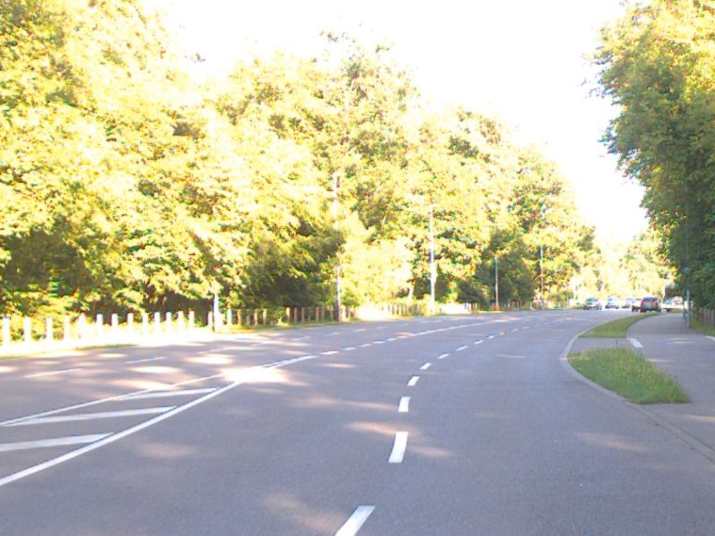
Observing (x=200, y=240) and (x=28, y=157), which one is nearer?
(x=28, y=157)

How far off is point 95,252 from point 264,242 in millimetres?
15031

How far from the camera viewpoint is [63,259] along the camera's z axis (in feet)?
185

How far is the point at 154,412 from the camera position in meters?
19.2

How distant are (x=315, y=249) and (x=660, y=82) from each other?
80.2 ft

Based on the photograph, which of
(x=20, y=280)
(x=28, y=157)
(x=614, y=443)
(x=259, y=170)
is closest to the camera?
(x=614, y=443)

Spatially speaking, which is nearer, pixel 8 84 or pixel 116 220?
pixel 8 84

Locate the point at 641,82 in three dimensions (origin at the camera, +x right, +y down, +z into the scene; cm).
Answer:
(1121, -703, 5951)

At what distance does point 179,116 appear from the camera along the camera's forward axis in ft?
209

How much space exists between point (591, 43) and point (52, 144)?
102 ft

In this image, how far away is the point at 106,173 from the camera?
4949cm

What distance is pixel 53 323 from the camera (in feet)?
166

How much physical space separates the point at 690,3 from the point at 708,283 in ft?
37.2

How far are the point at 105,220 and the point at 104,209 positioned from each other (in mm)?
896

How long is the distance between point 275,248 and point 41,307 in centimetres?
2605

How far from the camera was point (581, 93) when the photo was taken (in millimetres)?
67134

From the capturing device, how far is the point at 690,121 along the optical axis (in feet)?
191

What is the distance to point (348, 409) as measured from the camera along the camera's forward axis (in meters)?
19.8

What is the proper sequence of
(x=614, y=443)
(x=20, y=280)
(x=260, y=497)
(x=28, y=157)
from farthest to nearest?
(x=20, y=280), (x=28, y=157), (x=614, y=443), (x=260, y=497)

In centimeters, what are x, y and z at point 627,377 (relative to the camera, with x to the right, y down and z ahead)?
(449, 174, 2506)

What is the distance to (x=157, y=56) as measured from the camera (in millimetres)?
81356

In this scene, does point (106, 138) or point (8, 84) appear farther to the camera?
point (106, 138)

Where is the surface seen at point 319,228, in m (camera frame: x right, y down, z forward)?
(-1.83, -1.91, 77.58)
